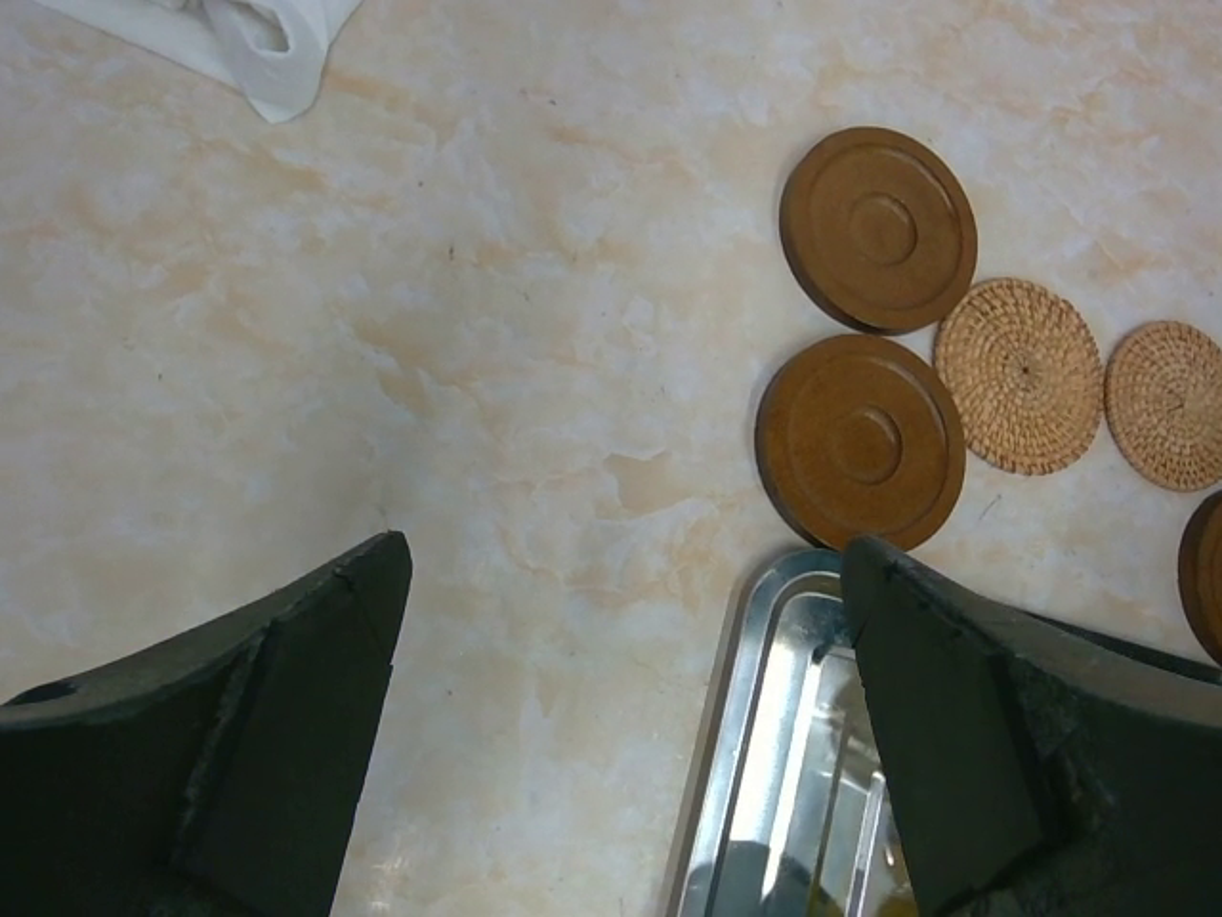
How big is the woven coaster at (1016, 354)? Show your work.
Real size ≈ 10.6 cm
Edges: (986, 284), (1061, 467)
Apparent size = √((1061 − 986)² + (467 − 284)²) = 198 px
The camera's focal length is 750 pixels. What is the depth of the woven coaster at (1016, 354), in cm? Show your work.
Distance = focal length × real size / apparent size = 750 × 10.6 / 198 = 40.2 cm
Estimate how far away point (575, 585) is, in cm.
32.6
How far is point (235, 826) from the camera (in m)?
0.085
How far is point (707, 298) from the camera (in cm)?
36.0
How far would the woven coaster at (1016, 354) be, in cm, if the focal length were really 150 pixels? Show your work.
Distance = focal length × real size / apparent size = 150 × 10.6 / 198 = 8.0 cm
